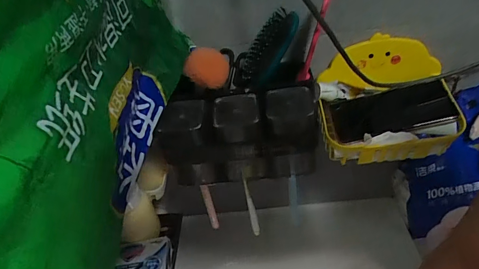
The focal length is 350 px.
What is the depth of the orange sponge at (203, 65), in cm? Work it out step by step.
Edge pixels: (183, 67), (229, 67)
Real size: about 6.1 cm
Size in pixels = 229 - 183 = 46 px
Distance from the camera = focal length * real size / size in pixels = 350 * 6.1 / 46 = 46.4 cm
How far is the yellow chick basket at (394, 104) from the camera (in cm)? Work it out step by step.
Edge pixels: (319, 105), (462, 105)
Real size: about 21.4 cm
Size in pixels = 462 - 319 = 143 px
Distance from the camera = focal length * real size / size in pixels = 350 * 21.4 / 143 = 52.4 cm
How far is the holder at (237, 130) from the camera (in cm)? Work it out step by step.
Edge pixels: (158, 143), (318, 127)
Real size: about 22.6 cm
Size in pixels = sqrt((318 - 158)^2 + (143 - 127)^2) = 161 px
Distance from the camera = focal length * real size / size in pixels = 350 * 22.6 / 161 = 49.1 cm
